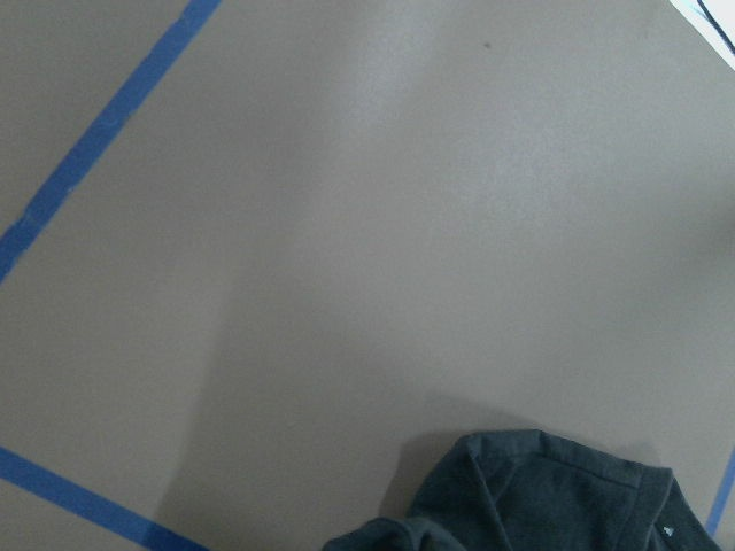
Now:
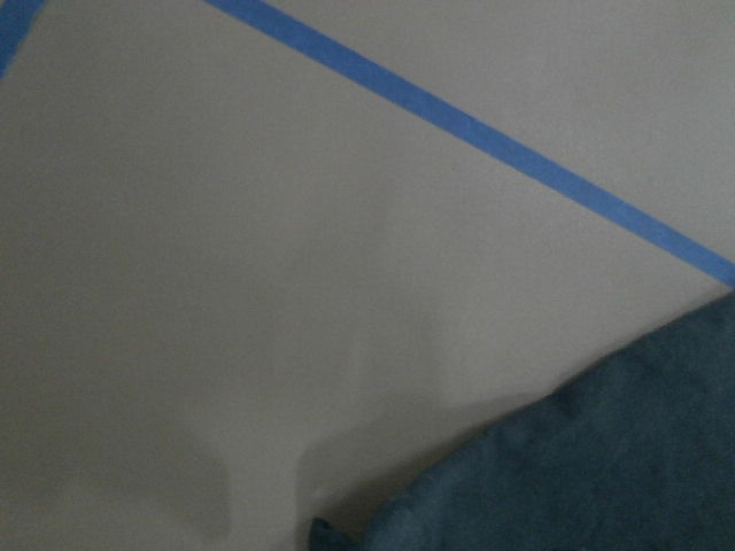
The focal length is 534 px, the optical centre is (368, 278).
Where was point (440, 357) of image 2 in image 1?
out of view
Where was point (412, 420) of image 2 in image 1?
out of view
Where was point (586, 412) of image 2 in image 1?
out of view
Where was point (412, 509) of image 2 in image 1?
out of view
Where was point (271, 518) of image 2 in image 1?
out of view
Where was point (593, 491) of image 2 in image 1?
out of view
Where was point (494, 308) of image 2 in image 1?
out of view
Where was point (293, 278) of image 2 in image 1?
out of view
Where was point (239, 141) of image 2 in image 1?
out of view
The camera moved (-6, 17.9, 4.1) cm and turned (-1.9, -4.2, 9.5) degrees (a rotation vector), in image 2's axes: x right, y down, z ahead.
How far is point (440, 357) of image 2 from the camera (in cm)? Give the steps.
Same point in image 1: out of view, so can't triangulate
Depth by eye ≈ 18.6 cm
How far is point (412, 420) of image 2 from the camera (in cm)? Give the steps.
Same point in image 1: out of view, so can't triangulate
Depth by eye ≈ 18.2 cm
